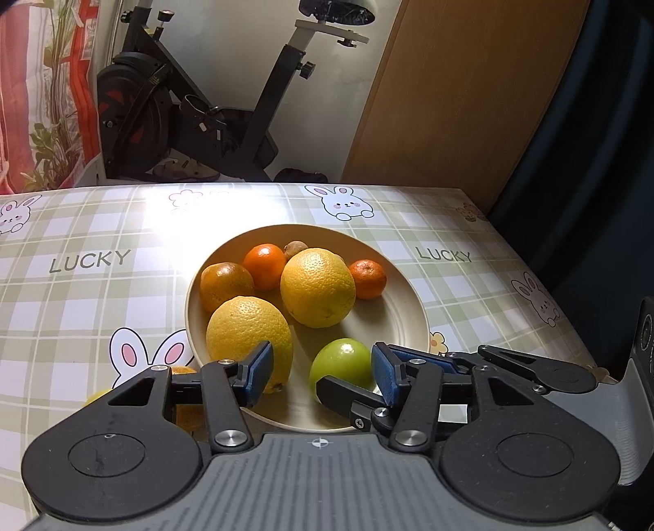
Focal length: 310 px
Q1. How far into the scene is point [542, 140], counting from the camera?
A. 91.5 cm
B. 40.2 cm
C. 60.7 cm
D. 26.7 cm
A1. B. 40.2 cm

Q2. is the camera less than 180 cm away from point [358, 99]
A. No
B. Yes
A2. B. Yes

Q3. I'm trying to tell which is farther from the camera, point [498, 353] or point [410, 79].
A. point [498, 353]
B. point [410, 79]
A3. B. point [410, 79]

